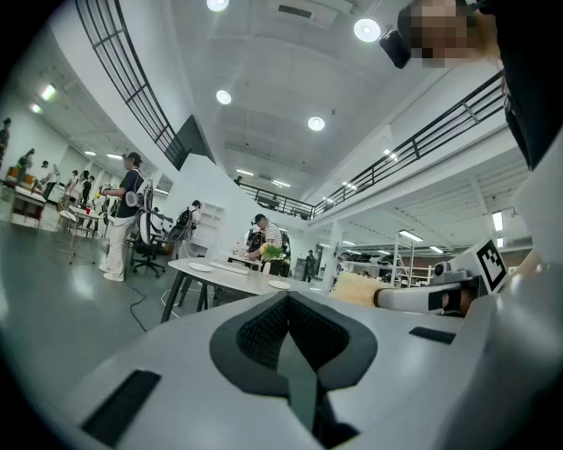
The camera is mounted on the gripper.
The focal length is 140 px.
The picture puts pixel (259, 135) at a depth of 17.9 feet.
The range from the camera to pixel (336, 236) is 13.4 feet.
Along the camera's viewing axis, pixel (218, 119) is 15.7 feet out.
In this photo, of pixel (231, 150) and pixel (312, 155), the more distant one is pixel (231, 150).
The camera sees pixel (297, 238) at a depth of 19.1 feet.
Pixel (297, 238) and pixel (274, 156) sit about 13.7 feet from each other.
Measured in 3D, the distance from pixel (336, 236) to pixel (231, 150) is 22.1 feet.
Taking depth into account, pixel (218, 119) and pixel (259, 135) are 6.4 feet apart.
